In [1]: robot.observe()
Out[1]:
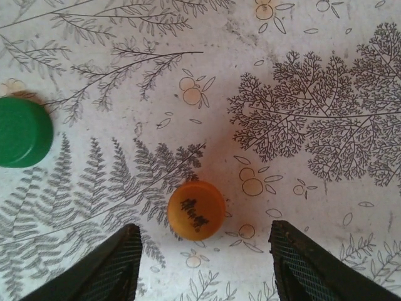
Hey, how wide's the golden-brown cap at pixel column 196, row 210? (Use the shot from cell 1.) roughly 3.0 cm
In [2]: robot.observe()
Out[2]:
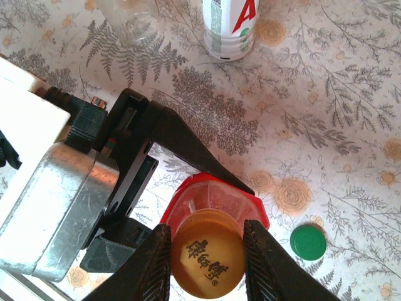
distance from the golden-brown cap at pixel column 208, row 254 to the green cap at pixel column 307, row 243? roughly 24.5 cm
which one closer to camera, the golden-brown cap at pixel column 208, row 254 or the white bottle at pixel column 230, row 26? the golden-brown cap
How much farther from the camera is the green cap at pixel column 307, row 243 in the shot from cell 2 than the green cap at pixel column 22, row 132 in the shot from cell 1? 15.4 cm
